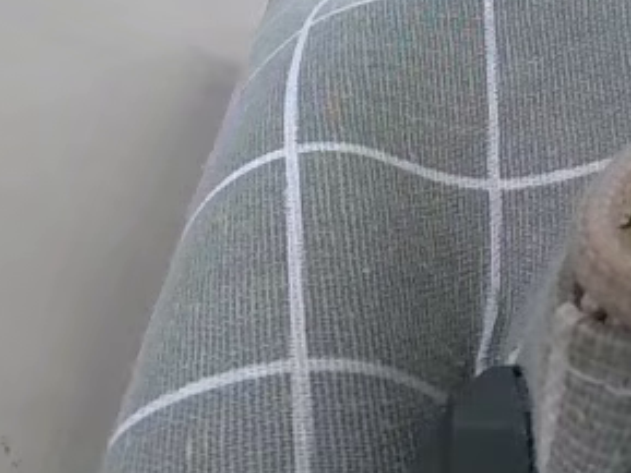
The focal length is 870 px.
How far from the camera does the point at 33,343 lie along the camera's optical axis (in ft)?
0.469

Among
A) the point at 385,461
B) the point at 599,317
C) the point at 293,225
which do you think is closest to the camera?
the point at 599,317

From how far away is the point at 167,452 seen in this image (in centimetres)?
10.3

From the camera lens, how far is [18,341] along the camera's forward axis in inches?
5.63

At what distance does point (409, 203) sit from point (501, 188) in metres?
0.014

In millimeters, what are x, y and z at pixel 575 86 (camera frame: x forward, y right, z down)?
(130, 40, -23)

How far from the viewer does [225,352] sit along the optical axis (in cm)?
10.9

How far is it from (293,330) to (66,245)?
0.240 ft

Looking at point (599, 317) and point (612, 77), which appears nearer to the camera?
point (599, 317)

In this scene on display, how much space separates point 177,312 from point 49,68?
0.121m

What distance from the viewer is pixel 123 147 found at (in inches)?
7.96

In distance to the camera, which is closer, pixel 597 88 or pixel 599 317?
pixel 599 317

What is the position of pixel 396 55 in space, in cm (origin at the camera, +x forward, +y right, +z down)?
(14.3, 1.4, -2.9)

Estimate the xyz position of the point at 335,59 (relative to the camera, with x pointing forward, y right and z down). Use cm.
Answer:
(14.2, 0.4, -2.8)

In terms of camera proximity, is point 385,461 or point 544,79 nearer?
point 385,461

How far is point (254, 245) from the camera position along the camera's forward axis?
0.392 feet

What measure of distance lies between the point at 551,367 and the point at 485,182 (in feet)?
0.229

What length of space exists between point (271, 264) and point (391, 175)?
0.024 meters

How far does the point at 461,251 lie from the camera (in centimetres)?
12.1

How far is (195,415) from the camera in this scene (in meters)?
0.104

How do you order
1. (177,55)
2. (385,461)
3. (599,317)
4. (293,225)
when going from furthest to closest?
1. (177,55)
2. (293,225)
3. (385,461)
4. (599,317)

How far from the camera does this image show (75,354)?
14.2 centimetres

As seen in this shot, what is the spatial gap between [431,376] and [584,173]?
3.9 centimetres
